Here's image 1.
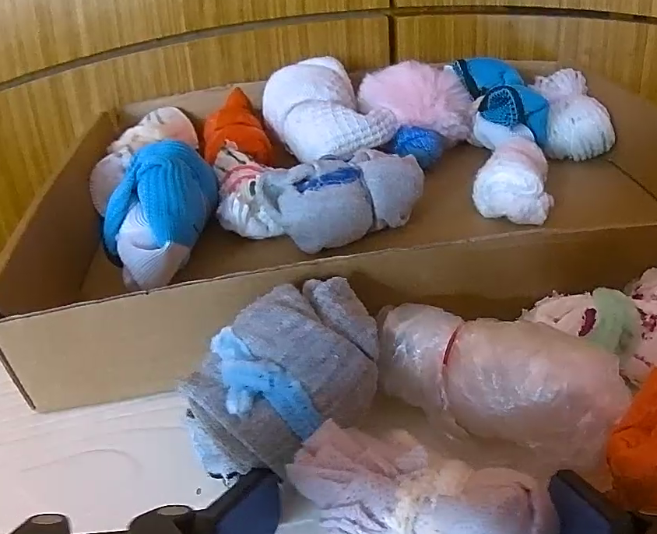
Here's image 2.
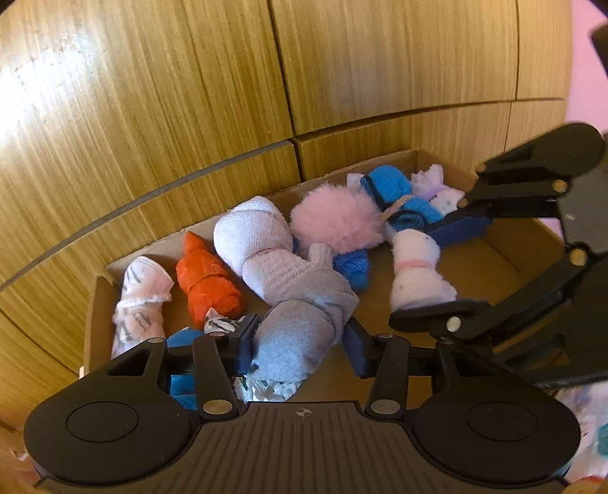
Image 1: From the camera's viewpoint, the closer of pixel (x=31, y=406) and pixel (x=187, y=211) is pixel (x=31, y=406).
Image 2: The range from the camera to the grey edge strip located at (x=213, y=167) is 191 millimeters.
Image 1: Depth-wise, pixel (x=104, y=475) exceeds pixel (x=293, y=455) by 31 millimeters.
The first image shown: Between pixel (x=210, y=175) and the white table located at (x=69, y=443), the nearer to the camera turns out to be the white table located at (x=69, y=443).
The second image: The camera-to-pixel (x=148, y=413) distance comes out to 51 millimeters.
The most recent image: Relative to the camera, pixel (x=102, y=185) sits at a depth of 155 millimeters.
